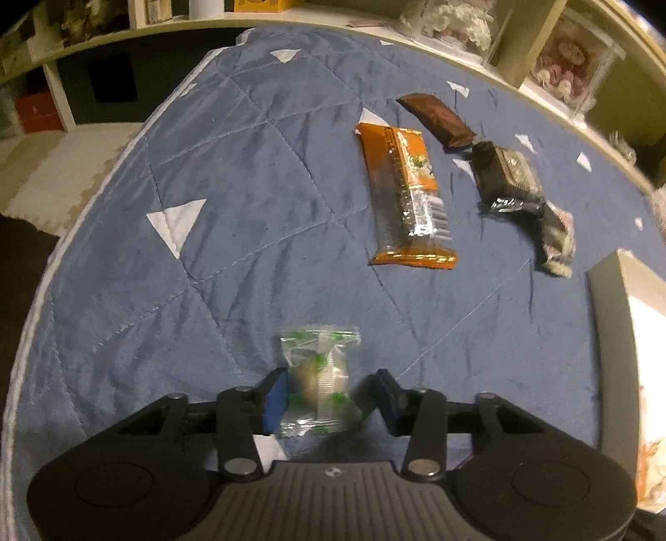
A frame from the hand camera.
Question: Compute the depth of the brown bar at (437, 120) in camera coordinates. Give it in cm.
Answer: 24.9 centimetres

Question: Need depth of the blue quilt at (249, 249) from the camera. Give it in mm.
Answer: 174 millimetres

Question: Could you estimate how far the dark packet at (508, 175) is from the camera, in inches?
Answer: 8.6 inches

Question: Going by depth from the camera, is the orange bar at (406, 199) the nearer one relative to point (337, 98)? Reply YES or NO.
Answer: YES

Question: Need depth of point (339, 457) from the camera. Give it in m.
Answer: 0.145 metres

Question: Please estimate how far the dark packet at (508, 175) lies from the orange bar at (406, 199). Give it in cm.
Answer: 11.6 centimetres

